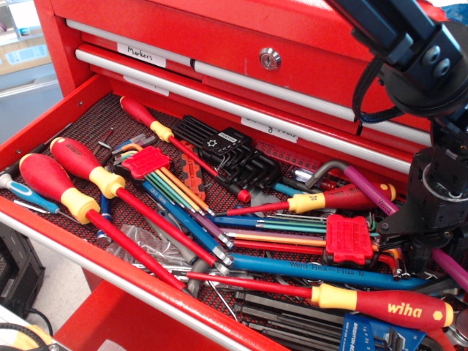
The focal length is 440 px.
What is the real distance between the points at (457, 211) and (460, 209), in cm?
0.3
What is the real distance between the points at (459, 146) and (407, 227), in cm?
8.3
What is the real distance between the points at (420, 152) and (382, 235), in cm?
7.2
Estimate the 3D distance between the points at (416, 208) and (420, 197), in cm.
1.3
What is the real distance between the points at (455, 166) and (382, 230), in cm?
8.2
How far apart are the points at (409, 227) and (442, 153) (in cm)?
7.5
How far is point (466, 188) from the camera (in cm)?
30.5
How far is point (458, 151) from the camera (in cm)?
29.4
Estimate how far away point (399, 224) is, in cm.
35.5
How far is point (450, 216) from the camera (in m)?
0.337
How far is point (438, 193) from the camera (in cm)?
31.6
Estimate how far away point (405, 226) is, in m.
0.354
